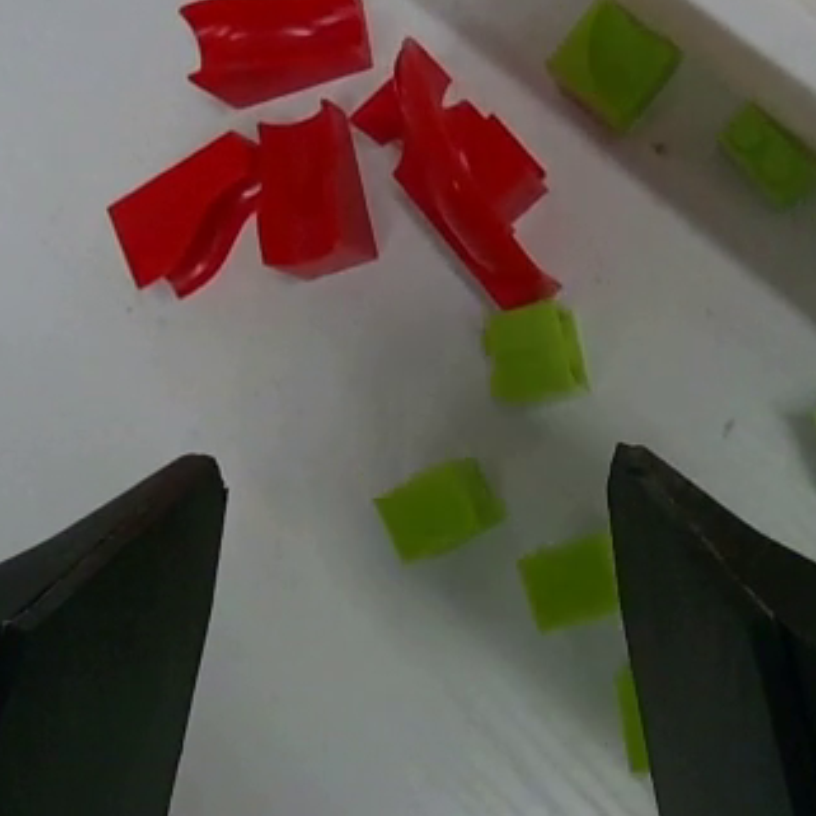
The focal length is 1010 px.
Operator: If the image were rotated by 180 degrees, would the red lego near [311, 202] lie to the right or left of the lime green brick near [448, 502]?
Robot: Right.
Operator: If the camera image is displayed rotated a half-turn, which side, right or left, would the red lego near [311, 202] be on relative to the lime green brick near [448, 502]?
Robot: Right.
